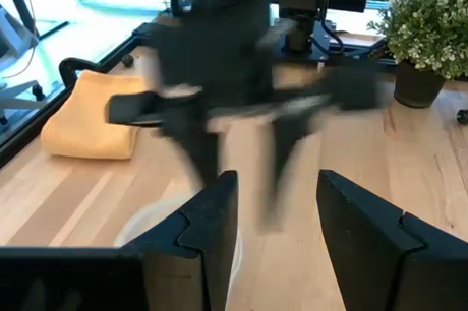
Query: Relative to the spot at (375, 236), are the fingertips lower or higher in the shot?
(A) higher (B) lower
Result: A
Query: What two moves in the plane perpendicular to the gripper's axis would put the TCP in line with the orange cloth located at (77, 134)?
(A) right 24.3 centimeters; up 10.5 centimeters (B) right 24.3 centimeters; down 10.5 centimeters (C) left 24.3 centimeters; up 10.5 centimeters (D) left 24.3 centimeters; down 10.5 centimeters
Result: D
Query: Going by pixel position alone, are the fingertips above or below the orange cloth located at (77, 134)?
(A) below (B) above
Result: A
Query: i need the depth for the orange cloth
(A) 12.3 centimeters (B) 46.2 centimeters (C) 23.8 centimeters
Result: B
